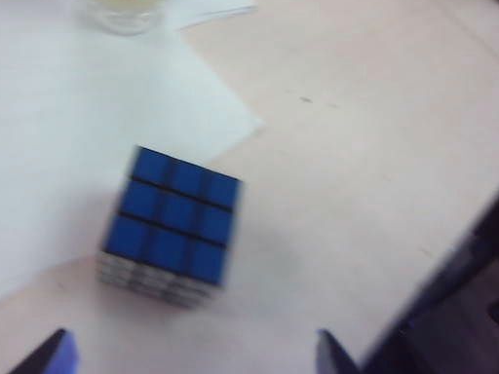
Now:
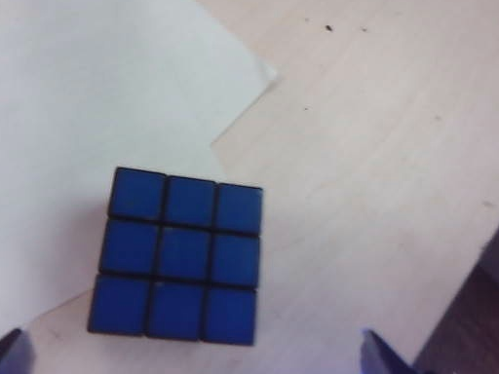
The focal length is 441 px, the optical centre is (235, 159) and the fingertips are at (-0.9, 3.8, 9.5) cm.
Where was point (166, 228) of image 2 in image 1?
[169, 193]
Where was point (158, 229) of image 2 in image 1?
[163, 193]
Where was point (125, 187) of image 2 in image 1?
[146, 161]
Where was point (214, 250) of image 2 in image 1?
[199, 214]
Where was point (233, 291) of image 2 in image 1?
[209, 245]
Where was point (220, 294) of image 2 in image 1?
[200, 245]
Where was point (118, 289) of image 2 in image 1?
[129, 226]
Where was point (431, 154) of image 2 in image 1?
[378, 203]
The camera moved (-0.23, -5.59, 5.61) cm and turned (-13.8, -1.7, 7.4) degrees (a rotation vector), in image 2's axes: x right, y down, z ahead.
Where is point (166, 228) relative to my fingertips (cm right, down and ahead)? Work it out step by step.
Match in image 1: (169, 193)
Lens distortion: small
Corrected for the turn = (169, 193) rotated by (13.8, 1.7, -7.4) degrees = (180, 94)
Disparity in y = 94 - 228 = -134 px
Pixels from centre = 94 - 159 = -65 px
Depth = (focal length * move down - pixels from centre * move ahead) / disparity = (441 * (-5.59) - (-65) * 5.61) / (-134) = (-2465.19 - (-364.65)) / (-134) = -2100.54 / (-134) = 15.7 cm
Right of the camera = (x - centre x) * depth / focal length = (166 - 235) * 15.7 / 441 = -2.5 cm
Down from the camera = (y - centre y) * depth / focal length = (228 - 159) * 15.7 / 441 = 2.5 cm
From the fingertips = (right, down, depth) - fingertips = (-2.5, 2.5, 15.7) - (-0.9, 3.8, 9.5) = (-1.6, -1.3, 6.2) cm
Between the fingers? no
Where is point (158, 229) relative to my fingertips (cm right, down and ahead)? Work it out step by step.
Match in image 1: (163, 193)
Lens distortion: small
Corrected for the turn = (163, 193) rotated by (13.8, 1.7, -7.4) degrees = (174, 95)
Disparity in y = 95 - 229 = -134 px
Pixels from centre = 95 - 159 = -64 px
Depth = (focal length * move down - pixels from centre * move ahead) / disparity = (441 * (-5.59) - (-64) * 5.61) / (-134) = (-2465.19 - (-359.04)) / (-134) = -2106.15 / (-134) = 15.7 cm
Right of the camera = (x - centre x) * depth / focal length = (158 - 235) * 15.7 / 441 = -2.7 cm
Down from the camera = (y - centre y) * depth / focal length = (229 - 159) * 15.7 / 441 = 2.5 cm
From the fingertips = (right, down, depth) - fingertips = (-2.7, 2.5, 15.7) - (-0.9, 3.8, 9.5) = (-1.8, -1.3, 6.2) cm
Between the fingers? no
